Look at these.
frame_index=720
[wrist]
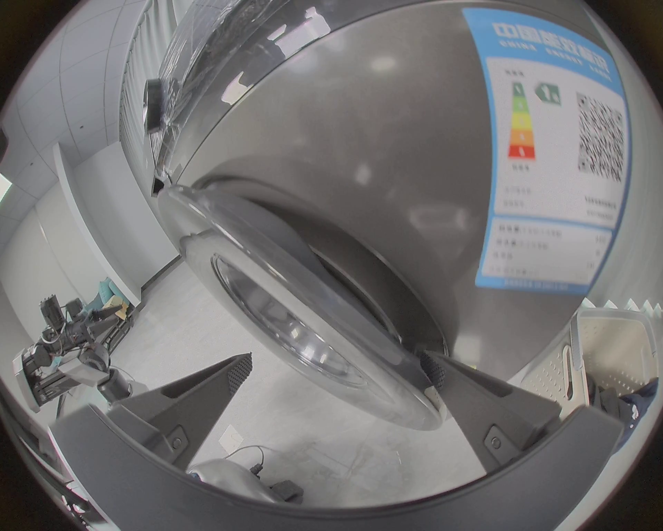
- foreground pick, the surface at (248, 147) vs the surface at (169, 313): The surface at (248, 147)
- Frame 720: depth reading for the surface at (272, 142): 8 centimeters
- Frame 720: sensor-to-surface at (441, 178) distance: 6 centimeters
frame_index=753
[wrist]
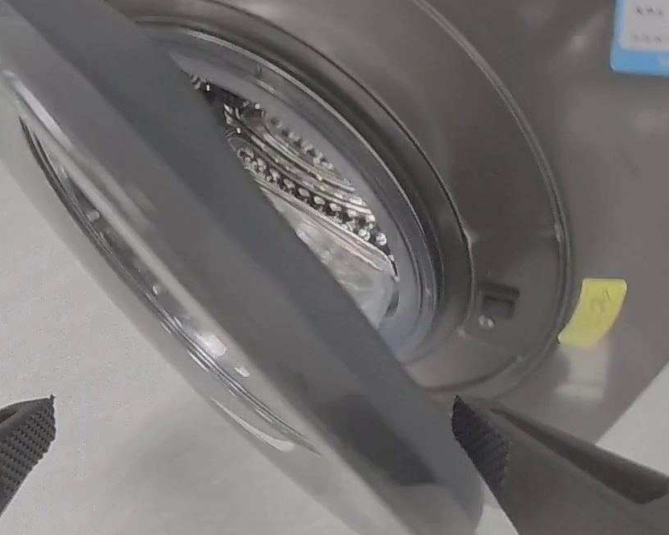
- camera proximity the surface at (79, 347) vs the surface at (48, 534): The surface at (48, 534)
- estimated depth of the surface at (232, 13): 15 centimeters
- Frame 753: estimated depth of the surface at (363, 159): 19 centimeters
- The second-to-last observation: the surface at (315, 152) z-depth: 8 centimeters
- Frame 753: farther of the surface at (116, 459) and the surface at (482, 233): The surface at (116, 459)
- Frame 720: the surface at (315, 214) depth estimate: 11 centimeters
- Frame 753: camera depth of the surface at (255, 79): 17 centimeters
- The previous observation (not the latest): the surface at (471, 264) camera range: 7 centimeters
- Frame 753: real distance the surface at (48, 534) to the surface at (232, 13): 84 centimeters
